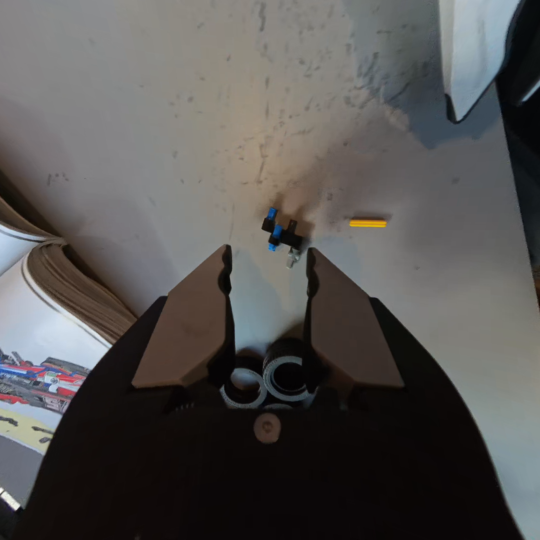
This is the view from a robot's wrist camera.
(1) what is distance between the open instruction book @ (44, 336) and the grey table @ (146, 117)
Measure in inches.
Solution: 6.5 inches.
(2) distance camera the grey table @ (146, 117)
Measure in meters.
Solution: 0.148 meters.
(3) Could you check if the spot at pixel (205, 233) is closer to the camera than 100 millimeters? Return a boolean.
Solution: False
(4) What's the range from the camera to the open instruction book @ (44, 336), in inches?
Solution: 6.2 inches.
